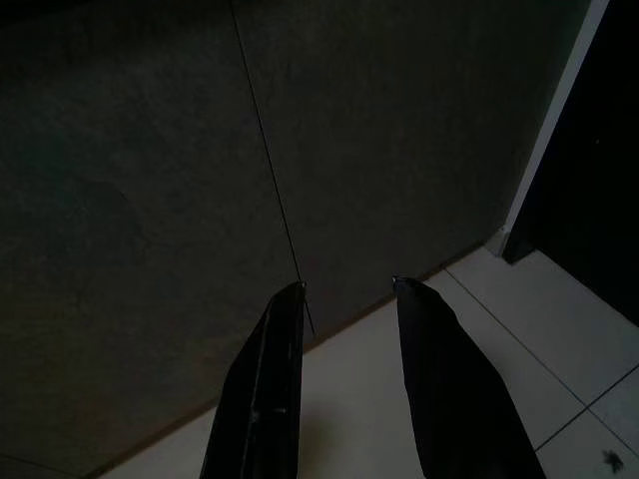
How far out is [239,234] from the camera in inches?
21.61

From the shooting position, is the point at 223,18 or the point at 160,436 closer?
the point at 223,18

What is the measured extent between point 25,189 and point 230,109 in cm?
20.4

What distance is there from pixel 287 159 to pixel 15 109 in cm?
27.3

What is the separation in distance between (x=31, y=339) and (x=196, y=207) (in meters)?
0.26

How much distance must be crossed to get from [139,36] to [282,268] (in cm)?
39.7

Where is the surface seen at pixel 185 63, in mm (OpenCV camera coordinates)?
(-123, -151, 368)

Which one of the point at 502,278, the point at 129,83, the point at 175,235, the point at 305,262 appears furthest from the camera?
the point at 502,278

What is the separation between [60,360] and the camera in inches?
20.74

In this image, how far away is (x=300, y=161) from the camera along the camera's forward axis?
52.0 centimetres

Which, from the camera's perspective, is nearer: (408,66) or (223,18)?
(223,18)

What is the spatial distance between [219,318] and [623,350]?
87.5 cm

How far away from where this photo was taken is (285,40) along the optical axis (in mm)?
404

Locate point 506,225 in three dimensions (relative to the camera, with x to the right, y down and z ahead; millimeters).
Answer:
(458, -10, 992)

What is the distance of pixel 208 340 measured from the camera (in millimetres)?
675

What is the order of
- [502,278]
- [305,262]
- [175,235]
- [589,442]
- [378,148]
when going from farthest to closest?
[502,278]
[589,442]
[305,262]
[378,148]
[175,235]

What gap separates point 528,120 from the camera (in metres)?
0.76

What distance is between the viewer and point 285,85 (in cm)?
43.7

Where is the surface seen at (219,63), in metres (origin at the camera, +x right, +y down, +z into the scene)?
(-0.096, -0.158, 0.385)

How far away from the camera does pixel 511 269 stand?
1.05 m

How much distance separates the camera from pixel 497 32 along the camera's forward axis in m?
0.56

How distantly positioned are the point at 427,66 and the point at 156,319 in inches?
20.01

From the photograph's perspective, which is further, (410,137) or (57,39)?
(410,137)
